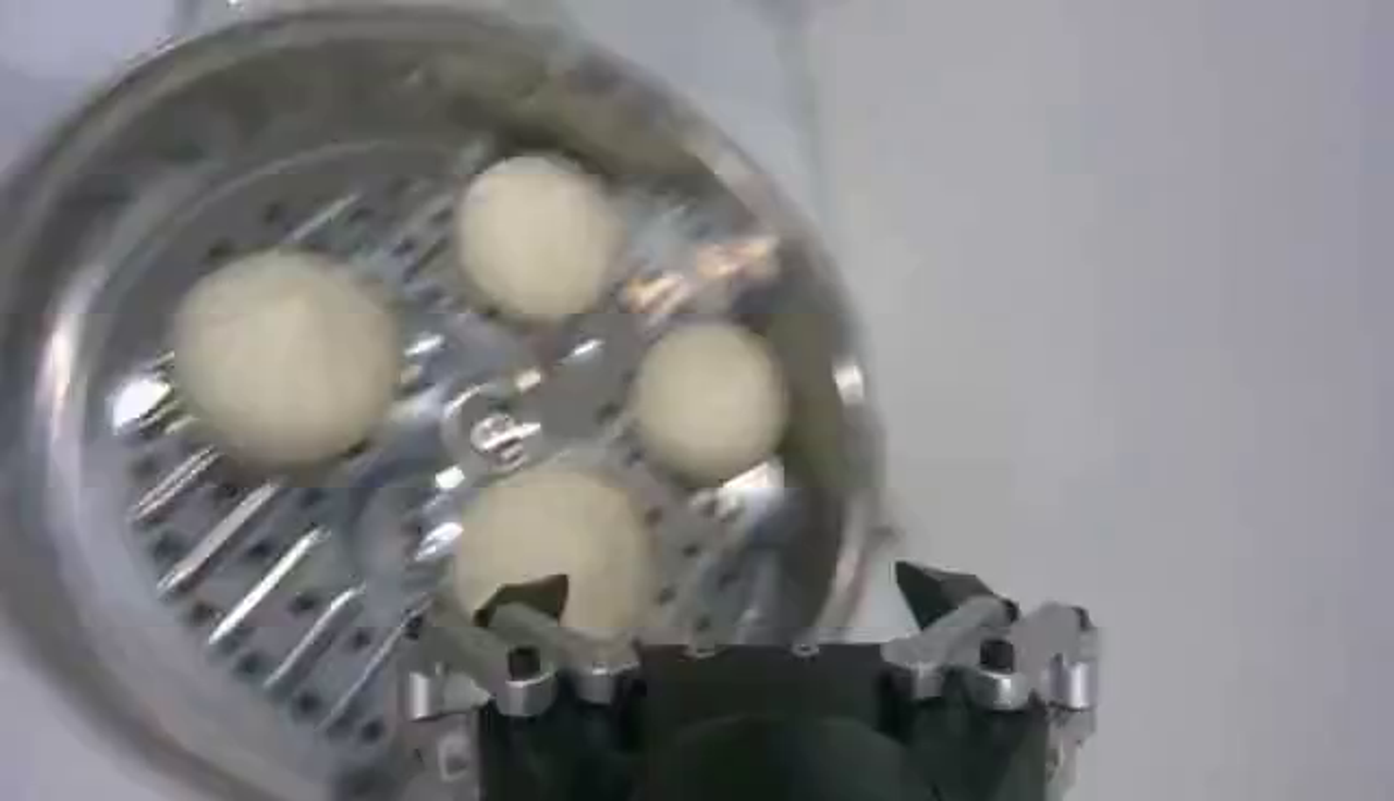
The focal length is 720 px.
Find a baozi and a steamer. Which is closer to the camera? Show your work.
Baozi: pixel (711, 399), depth ≈ 32.7 cm
Steamer: pixel (131, 262), depth ≈ 25.5 cm
Compare the depths: 25.5 < 32.7
Closer to the camera: steamer
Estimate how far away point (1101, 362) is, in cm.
43.9
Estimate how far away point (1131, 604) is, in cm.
41.3
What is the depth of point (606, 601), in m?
0.277
